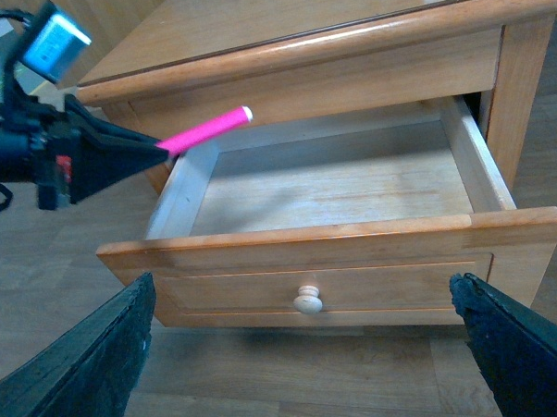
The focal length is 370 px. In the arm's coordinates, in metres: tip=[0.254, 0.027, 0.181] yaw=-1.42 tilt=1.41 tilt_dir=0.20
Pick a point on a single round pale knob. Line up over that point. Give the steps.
Single round pale knob: at (307, 299)
Going straight down, the gripper lands: below the picture
Gap right in the picture ≈ -0.029 m
Gap up in the picture ≈ 0.130 m
Picture right, in the arm's axes = (cos(yaw), sin(yaw)) = (cos(-1.42), sin(-1.42)) = (0.150, -0.989)
Picture up, in the arm's axes = (-sin(yaw), cos(yaw)) = (0.989, 0.150)
Move = gap right * picture right + gap up * picture up = -0.029 * (0.150, -0.989) + 0.130 * (0.989, 0.150) = (0.124, 0.048) m
New position = tip + move = (0.254, 0.027) + (0.124, 0.048) = (0.378, 0.075) m
Distance to move = sqrt(0.124^2 + 0.048^2) = 0.133 m
Lined up to begin with (within 0.02 m)? 0.133 >= 0.02, so no
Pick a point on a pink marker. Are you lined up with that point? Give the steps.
Pink marker: at (204, 130)
Going straight down, the gripper lands: below the picture
Gap right in the picture ≈ -0.082 m
Gap up in the picture ≈ 0.215 m
Picture right, in the arm's axes = (cos(yaw), sin(yaw)) = (cos(-1.42), sin(-1.42)) = (0.150, -0.989)
Picture up, in the arm's axes = (-sin(yaw), cos(yaw)) = (0.989, 0.150)
Move = gap right * picture right + gap up * picture up = -0.082 * (0.150, -0.989) + 0.215 * (0.989, 0.150) = (0.200, 0.113) m
New position = tip + move = (0.254, 0.027) + (0.200, 0.113) = (0.454, 0.140) m
Distance to move = sqrt(0.200^2 + 0.113^2) = 0.230 m
Lined up (within 0.02 m)? 0.230 >= 0.02, so no
